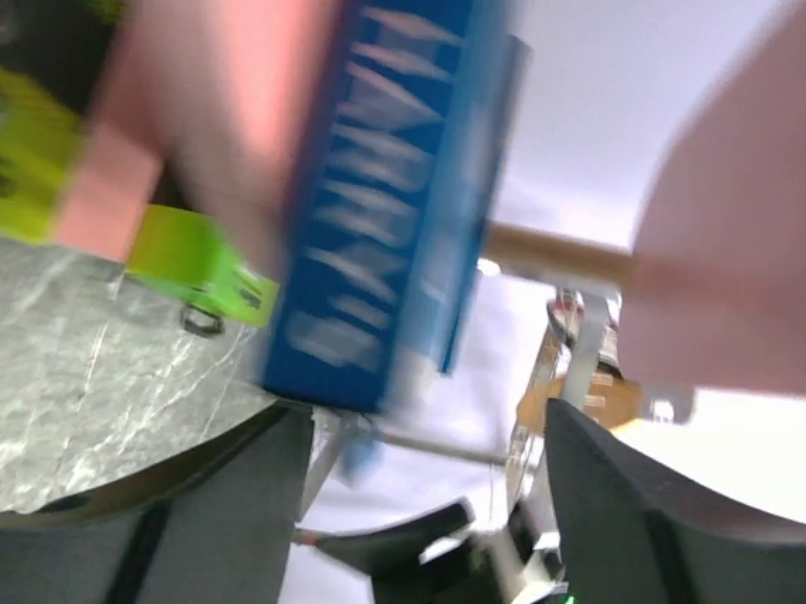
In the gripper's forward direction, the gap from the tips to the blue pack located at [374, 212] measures 24 millimetres.
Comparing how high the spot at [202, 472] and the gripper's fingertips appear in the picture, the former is lower.
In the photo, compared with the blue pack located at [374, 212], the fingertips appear lower.
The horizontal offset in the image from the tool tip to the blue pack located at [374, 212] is 12 millimetres to the left.
